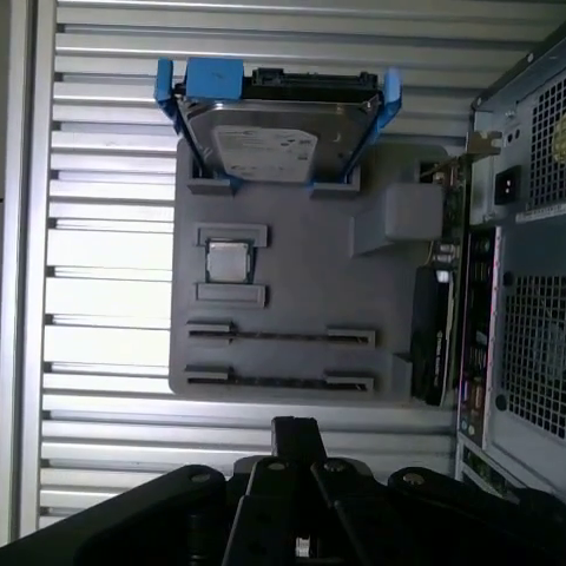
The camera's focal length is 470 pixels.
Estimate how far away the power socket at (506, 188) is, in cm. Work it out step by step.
Physical size ≈ 2.6 cm
Edge pixels: (506, 205), (508, 168)
Size in the image = √((508 - 506)² + (205 - 168)²) = 37 px
Depth = focal length · physical size / size in the image = 470 · 2.6 / 37 = 33.0 cm
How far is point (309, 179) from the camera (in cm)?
35.1
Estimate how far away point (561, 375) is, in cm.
24.7
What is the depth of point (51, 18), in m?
0.38
